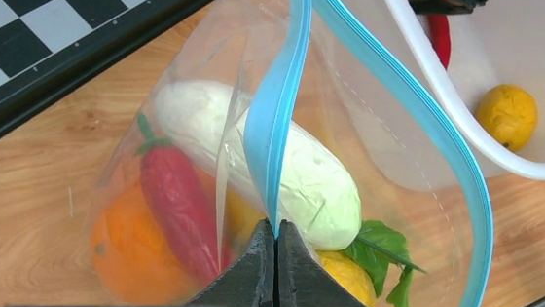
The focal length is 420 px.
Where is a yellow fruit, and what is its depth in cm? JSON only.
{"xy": [506, 109], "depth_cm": 45.6}
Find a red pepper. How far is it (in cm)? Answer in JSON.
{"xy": [444, 30], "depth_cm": 49.5}
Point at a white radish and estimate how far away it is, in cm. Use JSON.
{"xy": [320, 206], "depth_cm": 21.1}
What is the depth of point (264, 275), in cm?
9.6
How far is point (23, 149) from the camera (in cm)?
31.6
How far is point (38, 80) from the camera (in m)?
0.298
